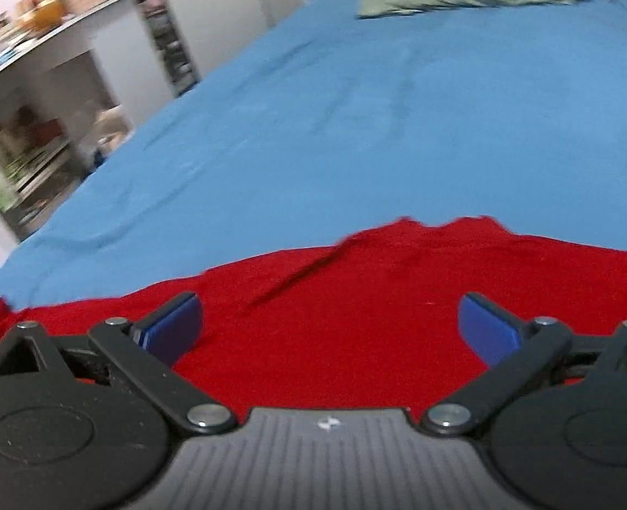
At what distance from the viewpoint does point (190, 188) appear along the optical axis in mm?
552

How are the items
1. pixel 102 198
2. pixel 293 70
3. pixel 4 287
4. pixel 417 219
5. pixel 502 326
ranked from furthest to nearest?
pixel 293 70
pixel 102 198
pixel 4 287
pixel 417 219
pixel 502 326

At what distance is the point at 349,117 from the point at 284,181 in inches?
6.80

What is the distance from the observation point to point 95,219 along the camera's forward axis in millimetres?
553

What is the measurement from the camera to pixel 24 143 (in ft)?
3.42

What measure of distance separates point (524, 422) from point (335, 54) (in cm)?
92.9

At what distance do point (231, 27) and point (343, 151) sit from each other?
3.414 feet

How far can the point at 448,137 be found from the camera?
19.03 inches

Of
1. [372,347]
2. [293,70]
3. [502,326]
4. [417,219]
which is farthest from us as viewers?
[293,70]

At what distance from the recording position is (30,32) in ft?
2.50

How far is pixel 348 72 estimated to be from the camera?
750 millimetres

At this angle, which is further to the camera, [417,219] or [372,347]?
[417,219]

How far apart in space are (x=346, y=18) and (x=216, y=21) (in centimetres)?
46.1

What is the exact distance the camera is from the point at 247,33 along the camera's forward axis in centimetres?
132.4

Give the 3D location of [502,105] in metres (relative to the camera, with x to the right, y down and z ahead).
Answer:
(0.270, -0.208, 0.509)

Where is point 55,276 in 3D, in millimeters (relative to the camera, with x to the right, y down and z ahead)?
(-345, 37, 468)

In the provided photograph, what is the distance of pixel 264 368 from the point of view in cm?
30.7

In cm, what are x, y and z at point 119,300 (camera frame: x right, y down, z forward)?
(-21.0, 5.3, 40.8)

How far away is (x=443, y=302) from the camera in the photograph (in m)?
0.31

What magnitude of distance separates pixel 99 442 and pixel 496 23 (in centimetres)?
102.7

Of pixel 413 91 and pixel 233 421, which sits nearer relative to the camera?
pixel 233 421

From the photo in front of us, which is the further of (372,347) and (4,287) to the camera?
(4,287)

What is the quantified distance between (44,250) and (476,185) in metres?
0.59
